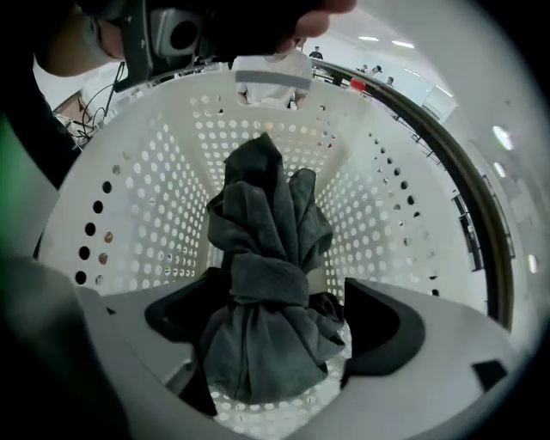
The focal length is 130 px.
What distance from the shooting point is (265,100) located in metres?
0.558

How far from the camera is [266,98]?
564mm

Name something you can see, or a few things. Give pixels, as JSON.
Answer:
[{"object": "dark grey cloth", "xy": [265, 249]}, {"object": "basket floor", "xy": [235, 414]}]
